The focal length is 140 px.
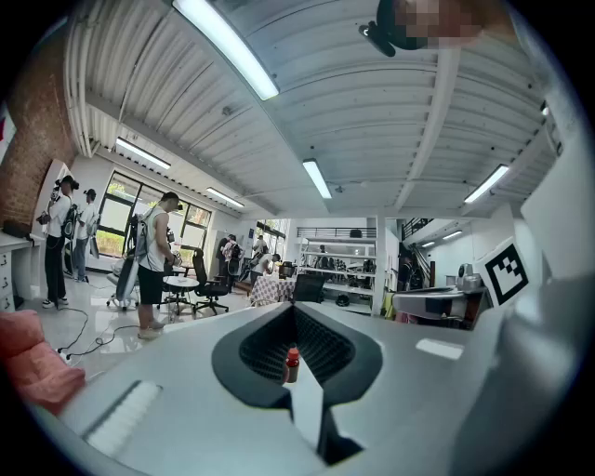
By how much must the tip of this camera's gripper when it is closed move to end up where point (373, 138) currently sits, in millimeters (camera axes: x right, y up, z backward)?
(1100, 1441, -1522)

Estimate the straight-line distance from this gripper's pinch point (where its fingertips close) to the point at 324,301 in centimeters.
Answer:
382.2

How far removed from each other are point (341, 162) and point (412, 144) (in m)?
1.184

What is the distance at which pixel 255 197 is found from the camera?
13.280ft

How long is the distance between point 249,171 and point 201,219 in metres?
2.912

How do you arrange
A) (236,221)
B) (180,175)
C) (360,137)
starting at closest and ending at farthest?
(360,137)
(180,175)
(236,221)

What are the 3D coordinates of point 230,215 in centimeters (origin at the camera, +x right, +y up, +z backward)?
(-254.4, 77.8, -509.1)

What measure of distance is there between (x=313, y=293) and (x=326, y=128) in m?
2.500

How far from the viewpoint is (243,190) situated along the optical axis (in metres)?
3.587

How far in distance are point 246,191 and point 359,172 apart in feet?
9.520

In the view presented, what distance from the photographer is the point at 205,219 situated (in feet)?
14.837

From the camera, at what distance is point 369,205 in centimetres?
374.5

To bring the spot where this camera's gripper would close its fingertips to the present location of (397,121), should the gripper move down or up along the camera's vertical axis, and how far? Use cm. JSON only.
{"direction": "up", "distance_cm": 149.6}

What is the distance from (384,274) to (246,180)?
13.982 feet

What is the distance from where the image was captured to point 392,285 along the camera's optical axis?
15.798ft

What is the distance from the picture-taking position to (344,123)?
149.2cm

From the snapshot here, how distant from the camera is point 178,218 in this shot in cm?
368.9

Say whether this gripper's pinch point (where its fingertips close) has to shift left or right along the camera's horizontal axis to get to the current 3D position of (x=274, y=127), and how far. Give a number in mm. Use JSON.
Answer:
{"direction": "left", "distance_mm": 262}

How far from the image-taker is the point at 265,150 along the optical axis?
2.173 m

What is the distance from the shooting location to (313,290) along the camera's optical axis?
2.218 metres

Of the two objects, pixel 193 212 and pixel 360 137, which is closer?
pixel 360 137

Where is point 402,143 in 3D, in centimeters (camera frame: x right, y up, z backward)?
(155.8, 135.3, -155.1)

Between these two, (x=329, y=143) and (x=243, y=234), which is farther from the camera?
(x=243, y=234)

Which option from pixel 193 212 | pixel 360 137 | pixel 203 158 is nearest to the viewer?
pixel 360 137

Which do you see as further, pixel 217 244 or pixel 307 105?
pixel 217 244

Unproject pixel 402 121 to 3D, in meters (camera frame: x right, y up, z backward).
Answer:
(1.336, 1.442, -1.216)

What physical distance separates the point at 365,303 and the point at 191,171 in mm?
5854
